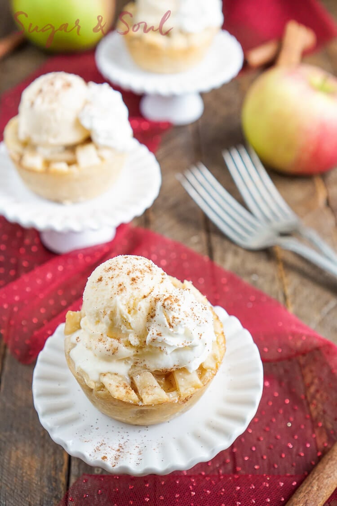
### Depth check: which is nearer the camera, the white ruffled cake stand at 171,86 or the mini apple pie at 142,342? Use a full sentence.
Between the white ruffled cake stand at 171,86 and the mini apple pie at 142,342, the lens is nearest to the mini apple pie.

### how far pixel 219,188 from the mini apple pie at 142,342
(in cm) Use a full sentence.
Taking depth into account, pixel 219,188 and the mini apple pie at 142,342 are 21.5 cm apart.

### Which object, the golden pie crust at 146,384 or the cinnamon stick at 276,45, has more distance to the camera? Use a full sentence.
Between the golden pie crust at 146,384 and the cinnamon stick at 276,45, the one lying at greater depth is the cinnamon stick.

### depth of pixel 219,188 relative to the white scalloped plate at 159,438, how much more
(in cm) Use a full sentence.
Along the optical axis, pixel 219,188 is offset behind the white scalloped plate at 159,438 by 18.7 cm.

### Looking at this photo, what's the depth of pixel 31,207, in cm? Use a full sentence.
The distance from the camera to pixel 31,207 is 53.5 cm.

